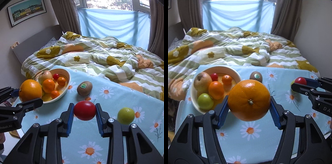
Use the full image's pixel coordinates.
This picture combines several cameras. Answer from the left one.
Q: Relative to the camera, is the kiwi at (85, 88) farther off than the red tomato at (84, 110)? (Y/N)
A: Y
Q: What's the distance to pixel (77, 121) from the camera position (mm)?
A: 231
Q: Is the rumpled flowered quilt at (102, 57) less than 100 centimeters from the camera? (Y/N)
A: Y
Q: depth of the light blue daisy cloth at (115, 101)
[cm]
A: 25.2
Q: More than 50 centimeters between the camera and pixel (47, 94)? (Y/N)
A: N
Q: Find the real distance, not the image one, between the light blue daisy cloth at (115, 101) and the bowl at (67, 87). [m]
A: 0.186
